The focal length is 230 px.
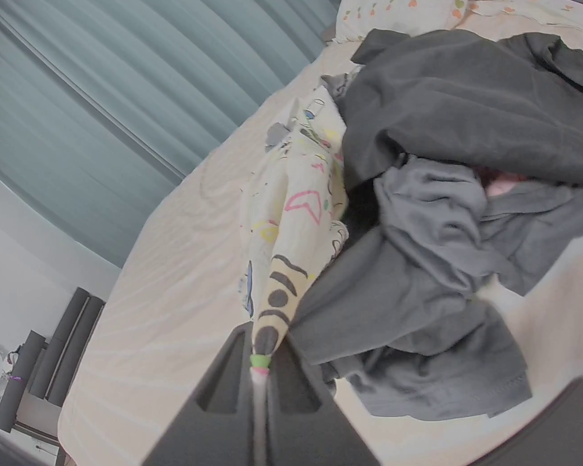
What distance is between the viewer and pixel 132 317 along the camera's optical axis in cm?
60.5

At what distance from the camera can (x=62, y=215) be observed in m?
1.680

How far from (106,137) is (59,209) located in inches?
46.72

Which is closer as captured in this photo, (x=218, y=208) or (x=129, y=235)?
(x=218, y=208)

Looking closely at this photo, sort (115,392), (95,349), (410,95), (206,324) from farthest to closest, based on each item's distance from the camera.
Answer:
(95,349), (115,392), (206,324), (410,95)

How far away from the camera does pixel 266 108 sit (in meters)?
0.960

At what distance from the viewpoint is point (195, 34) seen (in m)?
0.940

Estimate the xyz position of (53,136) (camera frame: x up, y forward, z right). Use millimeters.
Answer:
(723, 1131, -1869)

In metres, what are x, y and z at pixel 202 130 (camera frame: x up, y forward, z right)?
(0.673, 1.358, -0.577)

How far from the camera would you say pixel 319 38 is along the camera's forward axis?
112.2 cm

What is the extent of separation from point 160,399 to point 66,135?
199.5 cm

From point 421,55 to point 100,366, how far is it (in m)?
1.090

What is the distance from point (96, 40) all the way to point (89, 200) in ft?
4.547

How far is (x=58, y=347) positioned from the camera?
54.77 inches

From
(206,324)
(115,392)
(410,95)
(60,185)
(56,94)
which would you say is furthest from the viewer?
(60,185)

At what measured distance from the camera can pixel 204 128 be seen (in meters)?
1.347

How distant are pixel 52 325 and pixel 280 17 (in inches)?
133.73

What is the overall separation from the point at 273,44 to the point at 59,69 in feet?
4.925

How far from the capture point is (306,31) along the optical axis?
3.529 feet

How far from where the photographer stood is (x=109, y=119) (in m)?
1.166

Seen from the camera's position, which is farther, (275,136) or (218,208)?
(218,208)

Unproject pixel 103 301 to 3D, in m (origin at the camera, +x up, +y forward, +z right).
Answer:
(-0.812, 1.964, -1.978)

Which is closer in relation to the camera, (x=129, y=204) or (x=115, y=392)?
(x=115, y=392)
